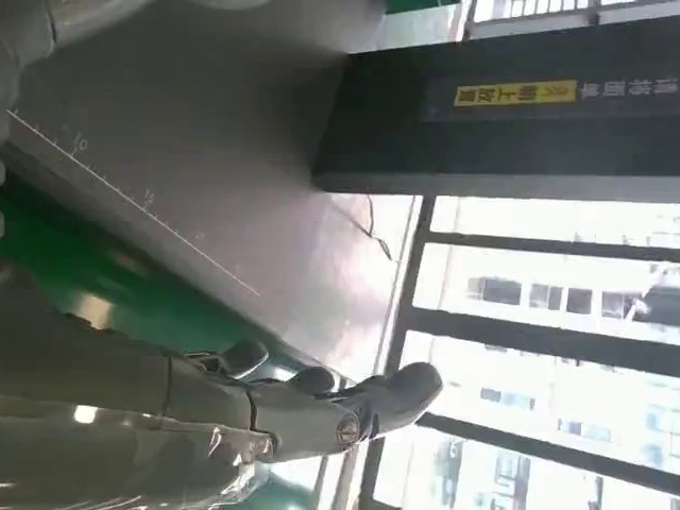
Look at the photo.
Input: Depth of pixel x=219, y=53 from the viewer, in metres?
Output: 0.286 m
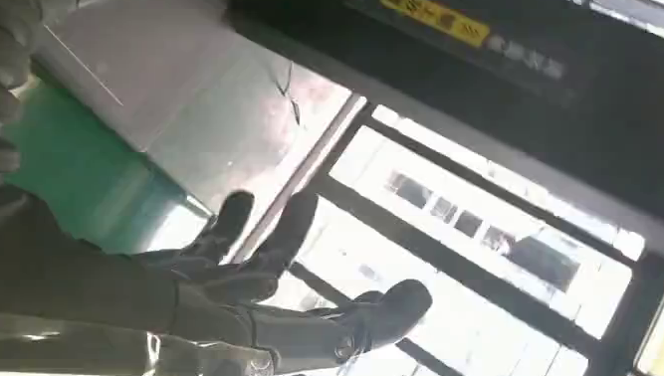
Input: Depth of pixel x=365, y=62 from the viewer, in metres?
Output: 0.340 m
